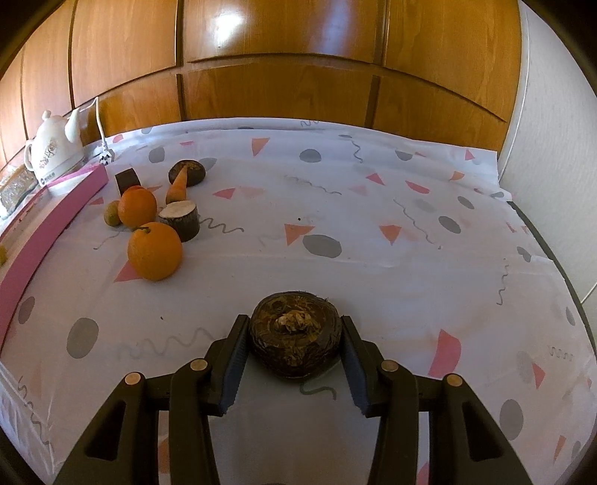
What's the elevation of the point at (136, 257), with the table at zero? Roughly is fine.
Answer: about 2 cm
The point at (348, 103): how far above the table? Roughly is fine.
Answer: about 8 cm
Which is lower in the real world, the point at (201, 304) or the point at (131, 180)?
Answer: the point at (201, 304)
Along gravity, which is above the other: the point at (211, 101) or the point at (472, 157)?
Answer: the point at (211, 101)
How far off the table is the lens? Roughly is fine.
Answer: about 11 cm
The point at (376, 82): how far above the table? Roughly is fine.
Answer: about 13 cm
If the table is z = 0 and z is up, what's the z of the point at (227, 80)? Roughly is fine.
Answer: about 12 cm
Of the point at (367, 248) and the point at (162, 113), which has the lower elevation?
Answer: the point at (367, 248)
